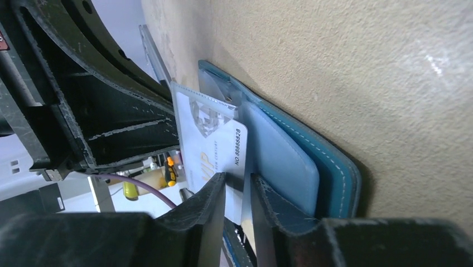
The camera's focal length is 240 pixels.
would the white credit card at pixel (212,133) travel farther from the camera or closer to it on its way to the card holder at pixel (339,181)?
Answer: closer
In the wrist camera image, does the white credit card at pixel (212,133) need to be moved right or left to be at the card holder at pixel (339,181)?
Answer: right
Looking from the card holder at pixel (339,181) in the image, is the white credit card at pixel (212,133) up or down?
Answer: up
